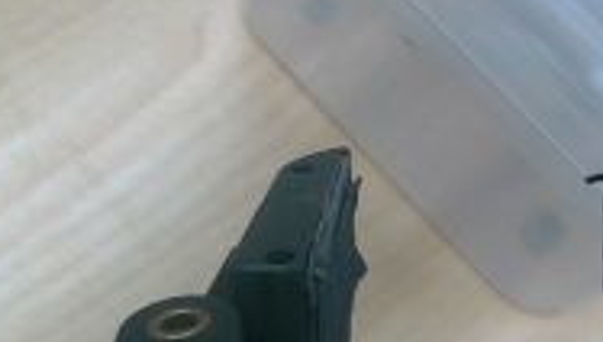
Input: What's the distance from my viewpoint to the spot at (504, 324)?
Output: About 22.8cm from the camera.
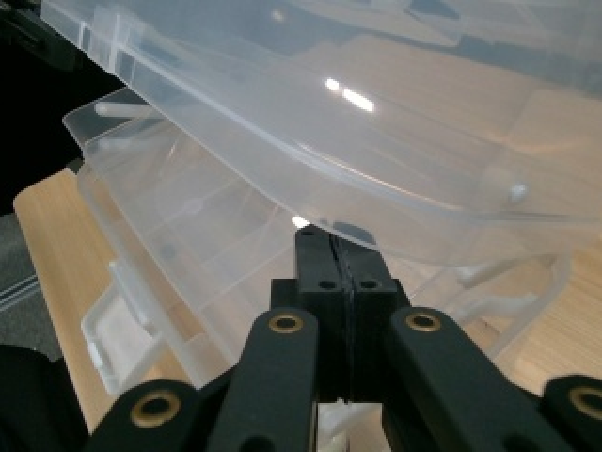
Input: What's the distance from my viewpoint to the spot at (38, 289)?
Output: About 126.7cm from the camera.
